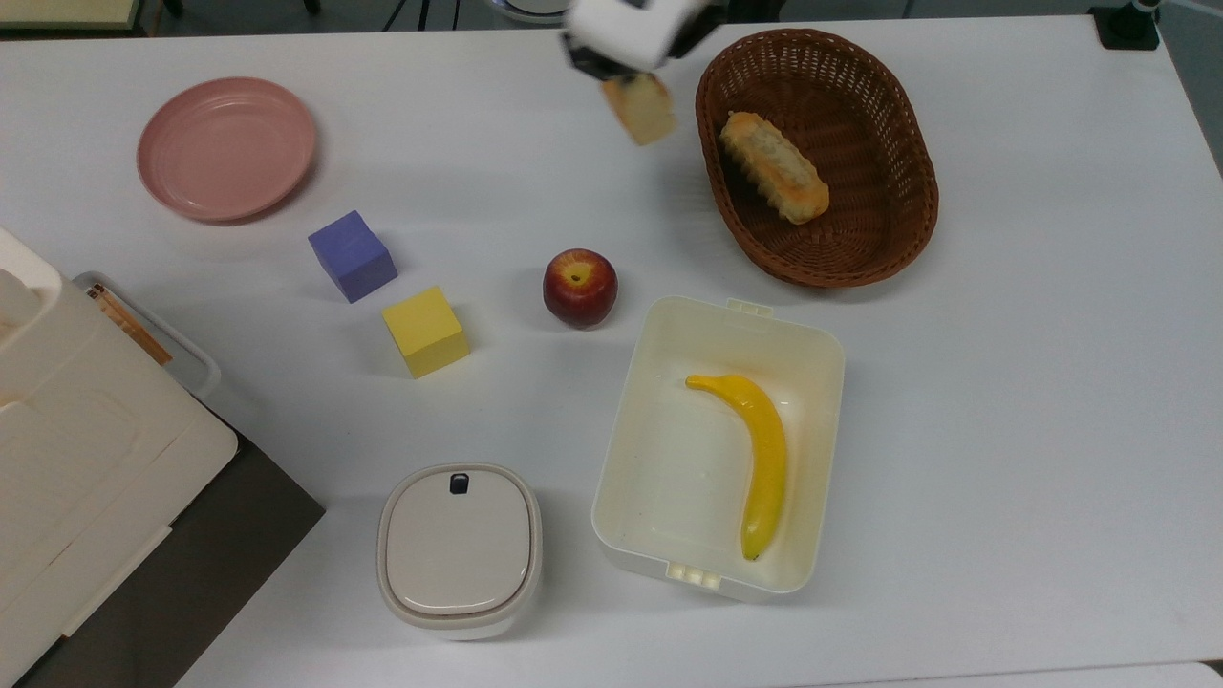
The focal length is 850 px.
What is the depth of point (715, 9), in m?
0.65
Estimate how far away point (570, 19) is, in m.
0.52
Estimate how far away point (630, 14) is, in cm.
51.9
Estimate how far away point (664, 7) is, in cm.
51.7
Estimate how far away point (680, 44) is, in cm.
69.0
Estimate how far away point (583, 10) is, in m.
0.52
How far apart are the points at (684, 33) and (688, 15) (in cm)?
6.5
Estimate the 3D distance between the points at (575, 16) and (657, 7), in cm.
5.0
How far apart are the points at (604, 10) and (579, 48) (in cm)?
12.2
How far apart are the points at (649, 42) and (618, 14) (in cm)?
2.5
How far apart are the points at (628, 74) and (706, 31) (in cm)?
7.1
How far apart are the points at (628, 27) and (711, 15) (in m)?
0.16
